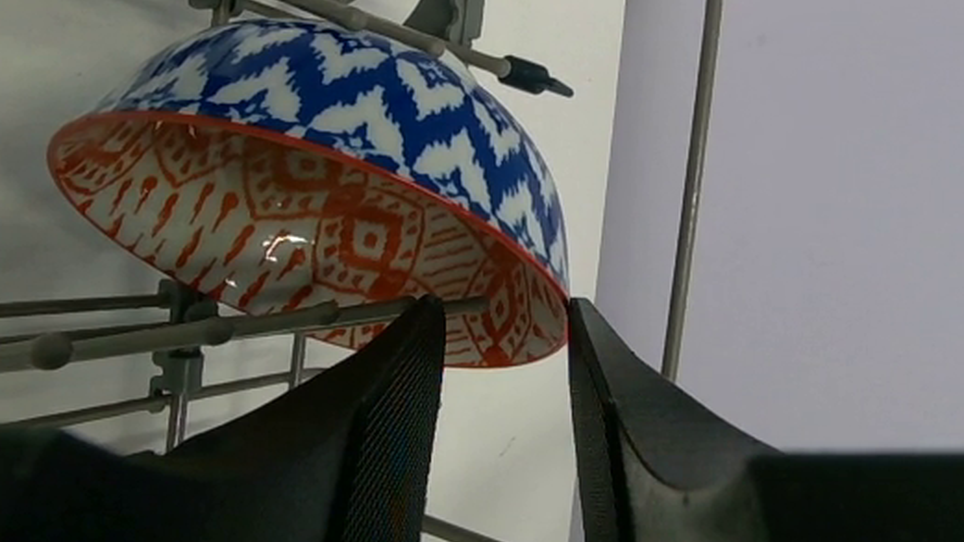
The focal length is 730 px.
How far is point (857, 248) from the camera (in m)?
0.524
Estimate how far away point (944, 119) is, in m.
0.499
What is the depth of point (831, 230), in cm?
53.2
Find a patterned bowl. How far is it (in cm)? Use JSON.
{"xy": [333, 184], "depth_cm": 20.6}
